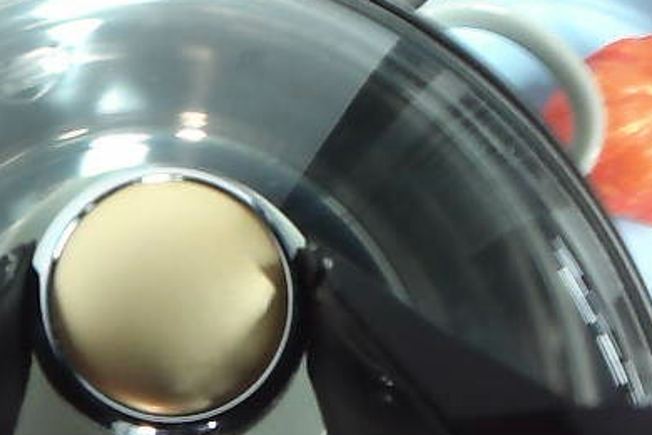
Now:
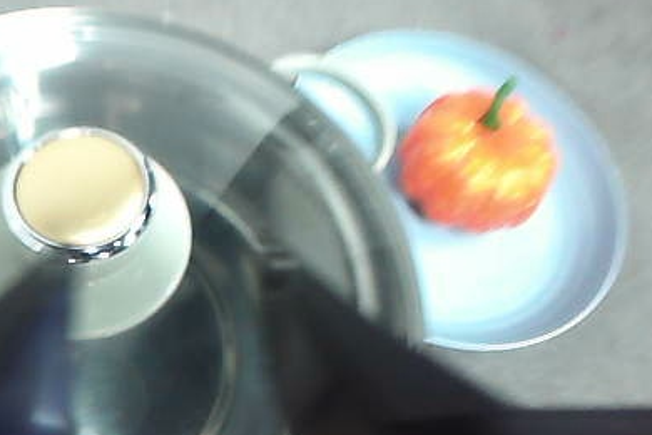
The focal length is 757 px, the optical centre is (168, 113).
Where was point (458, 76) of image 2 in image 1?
[623, 10]
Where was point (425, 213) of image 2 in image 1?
hidden
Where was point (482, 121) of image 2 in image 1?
out of view
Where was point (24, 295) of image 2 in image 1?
on the gripper
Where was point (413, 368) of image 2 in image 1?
on the gripper
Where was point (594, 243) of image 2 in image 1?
out of view
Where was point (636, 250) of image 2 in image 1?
out of view
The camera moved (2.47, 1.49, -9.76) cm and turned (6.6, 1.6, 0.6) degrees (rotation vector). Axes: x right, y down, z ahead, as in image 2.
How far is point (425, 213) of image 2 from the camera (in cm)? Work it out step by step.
Same point in image 1: hidden, so can't triangulate
Depth ≈ 42.0 cm
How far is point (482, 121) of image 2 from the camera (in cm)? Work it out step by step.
Same point in image 1: out of view, so can't triangulate
Depth ≈ 39.9 cm
